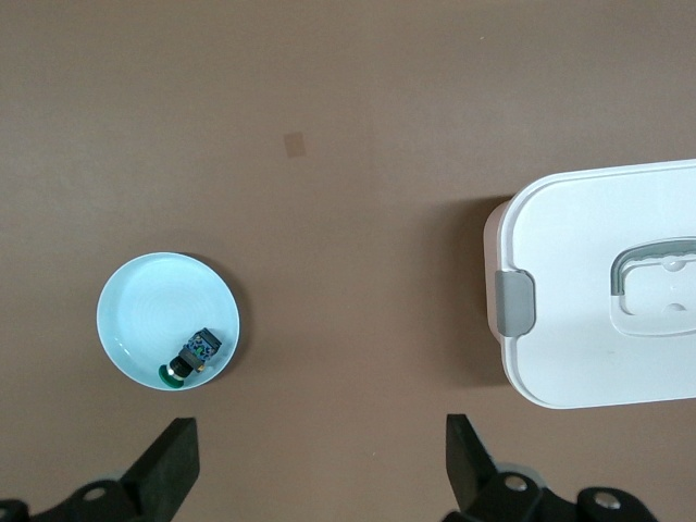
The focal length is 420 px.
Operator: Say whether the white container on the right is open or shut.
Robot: The white container is shut with its lid on.
Operator: Give me the direct distance from the green cap @ column 170, row 377 to the point at column 492, row 400. Give it in millimeters.
Robot: about 433 mm
Operator: How far is the white box @ column 608, row 283 located from the point at column 35, row 162 in millimeters?
Robot: about 681 mm
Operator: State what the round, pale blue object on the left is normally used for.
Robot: Serving or holding food
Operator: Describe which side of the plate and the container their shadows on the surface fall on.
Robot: The plate's shadow falls to its right, while the container's shadow falls to its left.
Operator: Can you tell how far the green cap @ column 170, row 377 is from the camera in millimeters?
Robot: about 543 mm
Operator: How far away does the white box @ column 608, row 283 sit from the point where this was shot in millimeters?
Robot: about 401 mm
